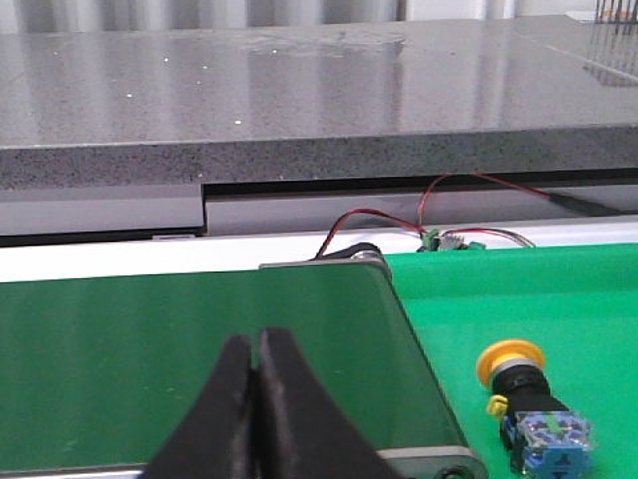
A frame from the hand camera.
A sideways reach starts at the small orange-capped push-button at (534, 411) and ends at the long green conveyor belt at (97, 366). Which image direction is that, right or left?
Left
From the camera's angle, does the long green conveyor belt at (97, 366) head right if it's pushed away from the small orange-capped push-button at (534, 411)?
No
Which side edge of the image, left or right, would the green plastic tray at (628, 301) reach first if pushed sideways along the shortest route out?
Right
